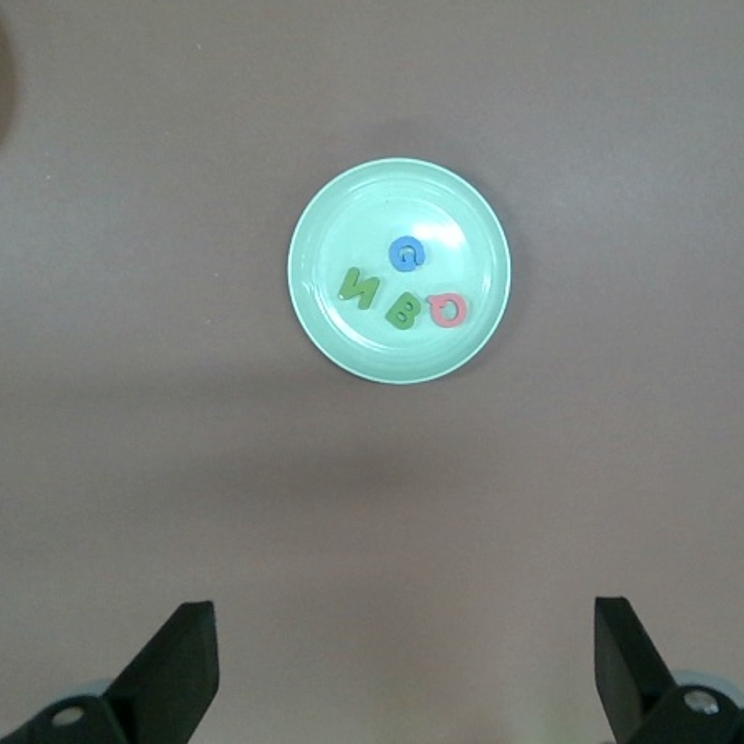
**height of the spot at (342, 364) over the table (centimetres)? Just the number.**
2.3

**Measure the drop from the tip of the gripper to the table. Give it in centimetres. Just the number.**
44.8

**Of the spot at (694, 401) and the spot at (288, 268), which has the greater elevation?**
spot at (288, 268)

